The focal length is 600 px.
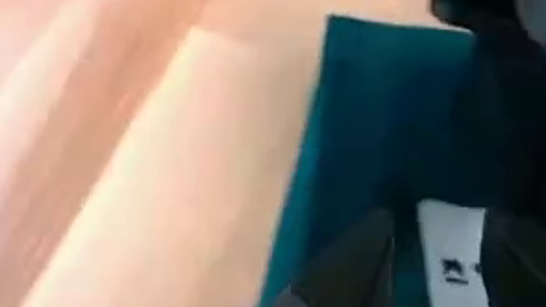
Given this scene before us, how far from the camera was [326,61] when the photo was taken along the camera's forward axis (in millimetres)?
188

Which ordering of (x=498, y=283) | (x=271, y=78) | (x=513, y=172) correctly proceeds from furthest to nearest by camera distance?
(x=271, y=78)
(x=513, y=172)
(x=498, y=283)

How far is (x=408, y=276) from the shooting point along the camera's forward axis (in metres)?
0.154

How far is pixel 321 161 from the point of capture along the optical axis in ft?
0.562

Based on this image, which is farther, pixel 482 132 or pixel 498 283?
pixel 482 132

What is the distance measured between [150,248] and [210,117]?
44mm

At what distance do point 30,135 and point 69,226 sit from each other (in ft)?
0.111

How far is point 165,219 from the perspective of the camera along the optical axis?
0.186 meters

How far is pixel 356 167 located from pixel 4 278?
10.4cm

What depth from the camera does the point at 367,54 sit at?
183 millimetres

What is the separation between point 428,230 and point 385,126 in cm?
3.3

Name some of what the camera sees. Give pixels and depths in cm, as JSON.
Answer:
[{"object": "white tag", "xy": [454, 282], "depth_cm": 15.0}]

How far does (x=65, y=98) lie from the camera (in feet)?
0.675

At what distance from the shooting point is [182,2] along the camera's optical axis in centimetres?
21.4

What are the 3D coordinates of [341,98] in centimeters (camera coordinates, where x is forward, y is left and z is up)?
(17.8, -2.1, 1.6)

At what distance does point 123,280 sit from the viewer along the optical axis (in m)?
0.181

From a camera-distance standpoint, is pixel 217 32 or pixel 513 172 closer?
pixel 513 172

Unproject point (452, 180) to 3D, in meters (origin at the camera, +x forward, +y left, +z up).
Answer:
(0.164, -0.051, -0.008)
